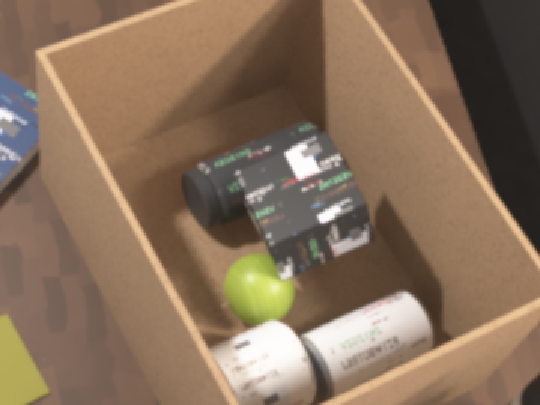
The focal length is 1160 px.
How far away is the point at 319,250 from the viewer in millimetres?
1097

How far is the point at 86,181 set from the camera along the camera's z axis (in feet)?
3.385

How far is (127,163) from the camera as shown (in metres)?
1.228

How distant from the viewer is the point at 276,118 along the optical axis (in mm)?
1285

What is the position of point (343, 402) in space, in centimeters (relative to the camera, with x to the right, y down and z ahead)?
(5.7, 15.6, 90.4)

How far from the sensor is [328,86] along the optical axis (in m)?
1.212

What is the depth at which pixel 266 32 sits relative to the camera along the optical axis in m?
1.189

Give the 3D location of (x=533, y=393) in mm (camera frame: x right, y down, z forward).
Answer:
(229, 167, 1020)

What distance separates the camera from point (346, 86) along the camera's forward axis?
1.176 m

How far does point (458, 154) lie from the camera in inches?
40.84

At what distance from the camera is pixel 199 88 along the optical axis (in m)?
1.213
